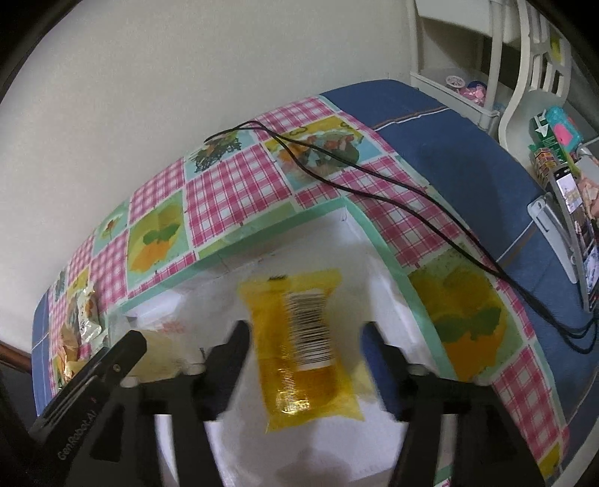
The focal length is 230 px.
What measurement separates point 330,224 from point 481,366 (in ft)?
0.60

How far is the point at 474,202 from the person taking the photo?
0.19 meters

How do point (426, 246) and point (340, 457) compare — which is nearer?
point (340, 457)

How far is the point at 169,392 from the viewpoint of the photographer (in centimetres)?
6.3

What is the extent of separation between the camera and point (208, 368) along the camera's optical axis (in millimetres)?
76

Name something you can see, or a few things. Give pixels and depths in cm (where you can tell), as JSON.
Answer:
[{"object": "black cable", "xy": [385, 178]}, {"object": "stand", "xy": [552, 235]}, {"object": "yellow barcoded packet", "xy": [304, 345], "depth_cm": 12.3}]

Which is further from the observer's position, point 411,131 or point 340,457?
point 411,131

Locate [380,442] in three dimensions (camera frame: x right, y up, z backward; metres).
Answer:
(0.056, -0.130, -0.124)

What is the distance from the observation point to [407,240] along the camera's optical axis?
7.43 inches

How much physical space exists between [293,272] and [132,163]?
0.36m

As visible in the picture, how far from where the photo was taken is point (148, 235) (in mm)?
266

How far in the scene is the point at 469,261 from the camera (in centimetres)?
16.6

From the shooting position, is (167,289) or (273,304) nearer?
(273,304)

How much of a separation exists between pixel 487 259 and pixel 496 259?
13 millimetres

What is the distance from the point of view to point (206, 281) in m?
0.21

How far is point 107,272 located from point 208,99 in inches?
12.70

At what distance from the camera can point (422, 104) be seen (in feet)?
0.92

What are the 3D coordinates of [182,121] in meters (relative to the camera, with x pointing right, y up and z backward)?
(-0.202, 0.238, -0.293)
